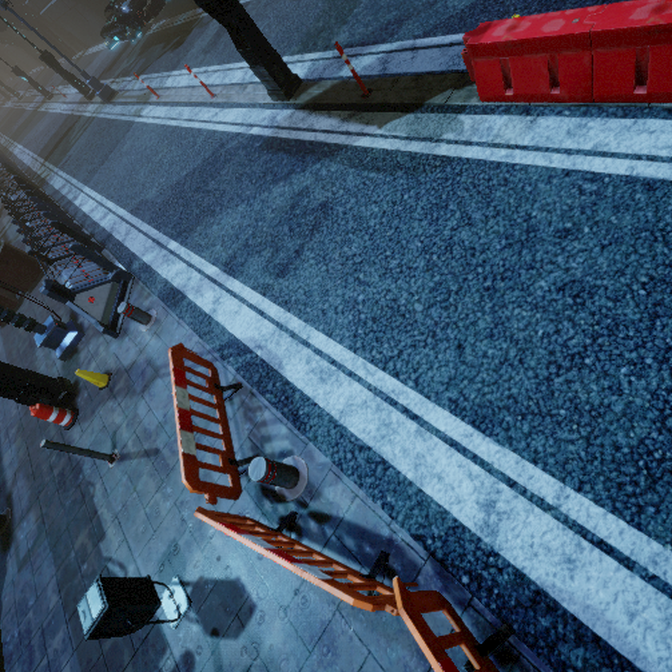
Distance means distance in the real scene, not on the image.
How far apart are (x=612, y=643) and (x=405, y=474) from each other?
5.73 feet

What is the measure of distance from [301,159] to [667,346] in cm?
599

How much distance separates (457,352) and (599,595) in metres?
2.08

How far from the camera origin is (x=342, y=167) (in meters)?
6.53

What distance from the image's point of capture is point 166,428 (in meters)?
6.27

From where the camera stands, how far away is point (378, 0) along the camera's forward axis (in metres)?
8.19

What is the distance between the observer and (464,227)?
4.79m

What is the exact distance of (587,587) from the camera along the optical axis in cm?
305

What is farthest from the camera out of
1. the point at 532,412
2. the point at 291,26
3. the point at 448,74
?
the point at 291,26

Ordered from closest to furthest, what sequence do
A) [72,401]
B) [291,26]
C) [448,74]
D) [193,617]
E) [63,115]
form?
[193,617]
[448,74]
[72,401]
[291,26]
[63,115]

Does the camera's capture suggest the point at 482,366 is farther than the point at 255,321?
No

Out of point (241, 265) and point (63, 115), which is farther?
point (63, 115)

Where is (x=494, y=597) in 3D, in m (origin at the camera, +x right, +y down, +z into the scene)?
(1.17, 1.91, 3.32)

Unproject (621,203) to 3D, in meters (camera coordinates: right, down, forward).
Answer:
(2.65, -1.24, 3.92)

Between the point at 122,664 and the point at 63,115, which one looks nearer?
the point at 122,664

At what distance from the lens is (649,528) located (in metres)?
2.99

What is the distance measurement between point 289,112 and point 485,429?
733 centimetres

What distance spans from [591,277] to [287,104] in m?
7.12

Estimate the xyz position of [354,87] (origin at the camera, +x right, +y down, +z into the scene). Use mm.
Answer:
(328, -4421, 7276)

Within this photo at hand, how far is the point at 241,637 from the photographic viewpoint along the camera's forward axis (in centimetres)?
431

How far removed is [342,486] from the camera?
14.3 ft

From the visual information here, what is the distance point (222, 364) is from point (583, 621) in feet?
15.7

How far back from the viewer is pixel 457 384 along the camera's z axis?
4116 millimetres
